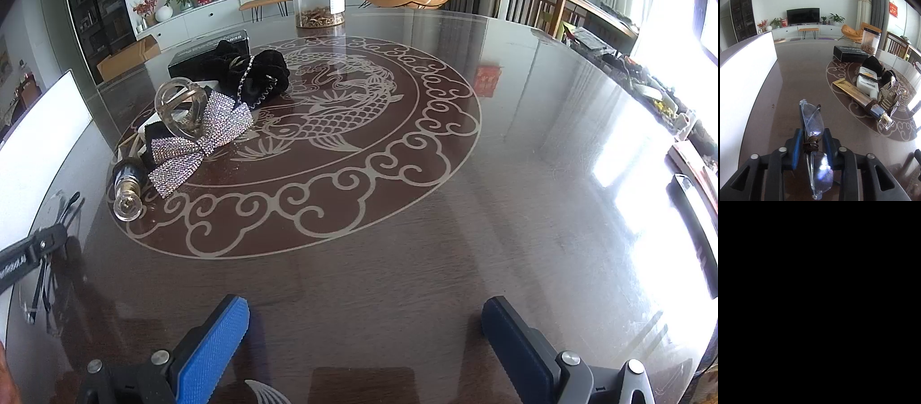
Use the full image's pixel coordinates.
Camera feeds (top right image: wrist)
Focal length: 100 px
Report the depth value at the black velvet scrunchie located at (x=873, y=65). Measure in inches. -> Roughly 8.1 in
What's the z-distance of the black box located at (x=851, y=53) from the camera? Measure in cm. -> Roughly 24.2 cm
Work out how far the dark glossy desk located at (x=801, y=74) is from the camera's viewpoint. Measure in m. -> Roughly 0.215 m
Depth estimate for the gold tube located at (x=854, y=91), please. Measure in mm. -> Roughly 173 mm
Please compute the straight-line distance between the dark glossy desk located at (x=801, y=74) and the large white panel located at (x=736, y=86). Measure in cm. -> Roughly 14.5 cm
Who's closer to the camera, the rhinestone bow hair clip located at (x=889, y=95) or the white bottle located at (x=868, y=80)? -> The rhinestone bow hair clip
